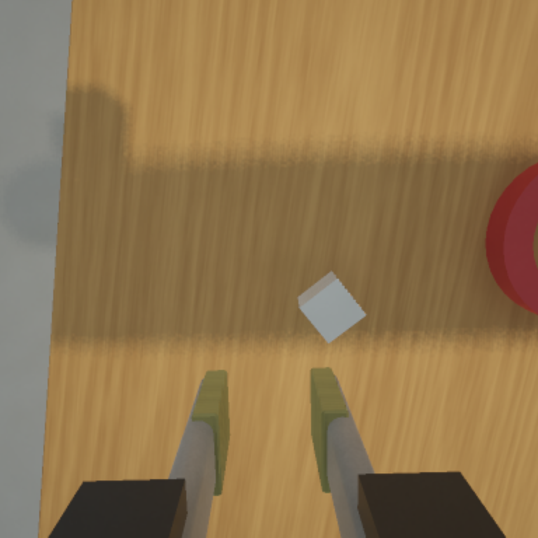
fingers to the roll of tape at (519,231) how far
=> 0.216 m
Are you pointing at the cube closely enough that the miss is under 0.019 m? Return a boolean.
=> False
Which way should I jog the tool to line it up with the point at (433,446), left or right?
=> Right
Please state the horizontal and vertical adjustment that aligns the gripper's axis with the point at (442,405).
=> Right by 0.128 m / down by 0.091 m
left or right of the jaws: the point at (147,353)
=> Left
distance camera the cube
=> 0.268 m
